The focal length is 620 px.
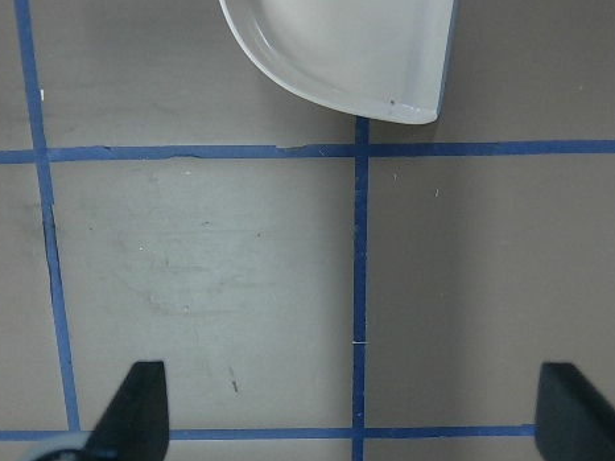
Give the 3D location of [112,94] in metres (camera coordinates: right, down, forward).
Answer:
(-0.139, -0.097, 0.442)

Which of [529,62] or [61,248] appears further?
[61,248]

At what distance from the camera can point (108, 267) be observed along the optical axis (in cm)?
47.6

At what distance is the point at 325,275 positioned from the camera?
47.8 cm

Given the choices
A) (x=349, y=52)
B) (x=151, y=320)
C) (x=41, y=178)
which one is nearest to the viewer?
(x=349, y=52)

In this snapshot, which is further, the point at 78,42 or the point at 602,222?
the point at 602,222

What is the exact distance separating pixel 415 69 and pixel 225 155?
14.9 centimetres

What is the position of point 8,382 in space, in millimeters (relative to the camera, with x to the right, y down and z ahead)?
(-244, 124, 501)

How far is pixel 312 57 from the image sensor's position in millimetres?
432

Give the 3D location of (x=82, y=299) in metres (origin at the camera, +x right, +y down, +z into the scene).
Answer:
(-0.176, 0.054, 0.483)

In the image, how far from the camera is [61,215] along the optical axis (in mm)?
465

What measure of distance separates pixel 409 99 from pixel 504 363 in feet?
0.745

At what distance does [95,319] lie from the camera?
487 millimetres

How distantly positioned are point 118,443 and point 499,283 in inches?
16.32

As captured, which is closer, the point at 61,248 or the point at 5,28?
the point at 5,28

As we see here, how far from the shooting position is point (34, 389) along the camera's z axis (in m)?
0.503

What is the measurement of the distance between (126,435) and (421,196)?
1.232 ft

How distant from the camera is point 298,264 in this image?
47.6cm

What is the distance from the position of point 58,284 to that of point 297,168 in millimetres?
207

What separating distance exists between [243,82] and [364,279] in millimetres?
174

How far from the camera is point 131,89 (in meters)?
0.441

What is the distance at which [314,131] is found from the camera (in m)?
0.450

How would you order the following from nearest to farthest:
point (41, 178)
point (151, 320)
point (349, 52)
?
point (349, 52) < point (41, 178) < point (151, 320)
